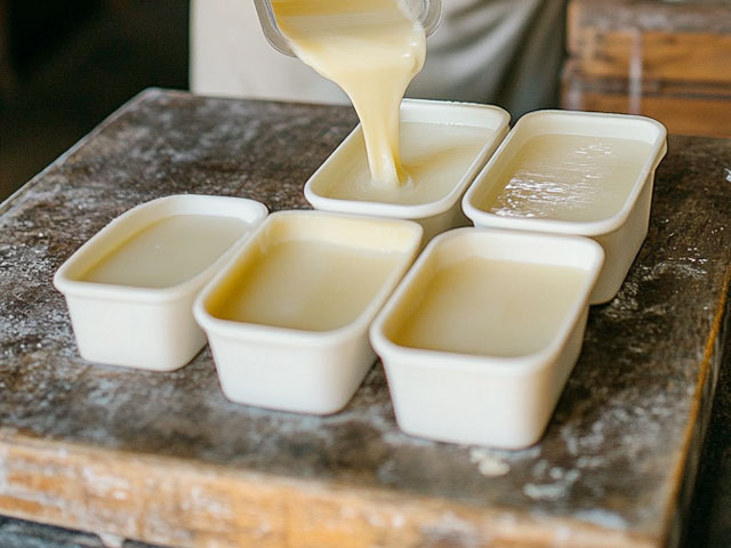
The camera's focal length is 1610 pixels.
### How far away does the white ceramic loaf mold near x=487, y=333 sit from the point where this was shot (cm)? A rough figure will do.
about 85 cm

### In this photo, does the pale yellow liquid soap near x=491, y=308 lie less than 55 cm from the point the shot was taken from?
no

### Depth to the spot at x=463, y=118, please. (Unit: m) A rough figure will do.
about 1.07 m

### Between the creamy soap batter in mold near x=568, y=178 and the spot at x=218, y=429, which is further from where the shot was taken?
the creamy soap batter in mold near x=568, y=178

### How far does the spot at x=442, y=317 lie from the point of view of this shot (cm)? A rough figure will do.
about 86 cm

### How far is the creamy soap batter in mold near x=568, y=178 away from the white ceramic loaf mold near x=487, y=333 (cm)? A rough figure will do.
about 18 cm

